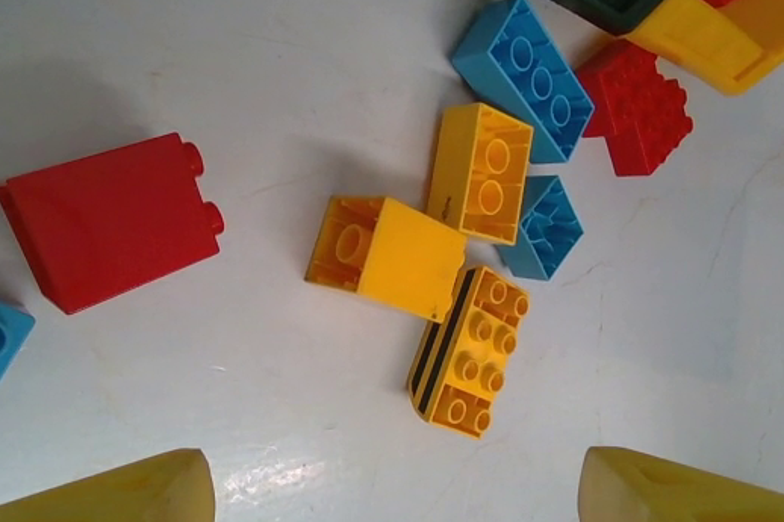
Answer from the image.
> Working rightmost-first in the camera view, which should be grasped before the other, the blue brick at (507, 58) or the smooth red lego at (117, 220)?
The blue brick.
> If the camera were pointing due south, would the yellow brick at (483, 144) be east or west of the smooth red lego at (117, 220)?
West.
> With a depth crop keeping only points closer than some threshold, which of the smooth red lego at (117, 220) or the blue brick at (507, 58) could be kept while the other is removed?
The smooth red lego.
